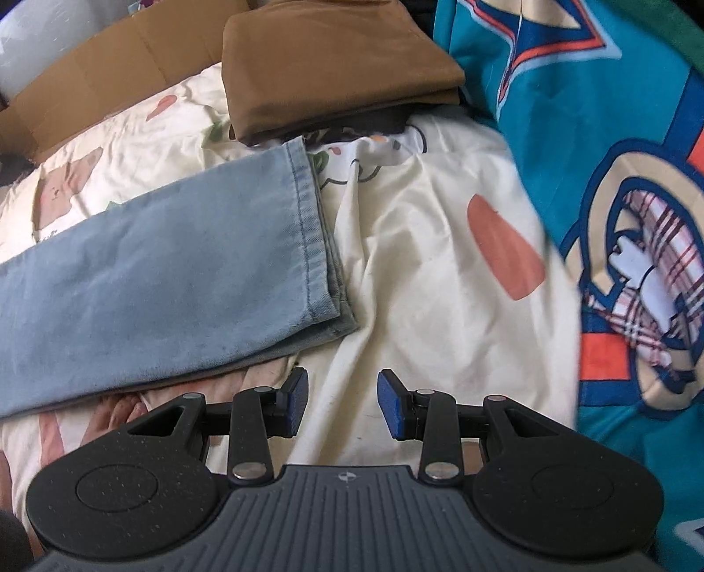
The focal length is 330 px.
**Question:** Who's farther from the camera here, the teal cartoon-print blanket at [616, 176] or the folded brown garment at [335, 66]?
**Answer:** the folded brown garment

**Question:** Need depth of the surface at [176, 159] from the camera. In mm, please.
**Answer:** 349 millimetres

**Question:** Verify: the surface at [579, 371] has smaller depth from the camera than the surface at [102, 243]. Yes or no?
**Answer:** yes

**Question:** Determine whether the surface at [193, 376] is located at a distance greater than 600 millimetres from the camera. Yes or no?
**Answer:** no

**Question:** Camera-to-surface at [346, 169] range in mm?
**Answer:** 314 millimetres

**Question:** How much distance lies between the folded brown garment at [335, 66] and the teal cartoon-print blanket at [616, 176], point to point in mm?
**Answer:** 306 millimetres

**Question:** Give me the depth of the surface at [500, 280]. In mm, please.
**Answer:** 241 millimetres

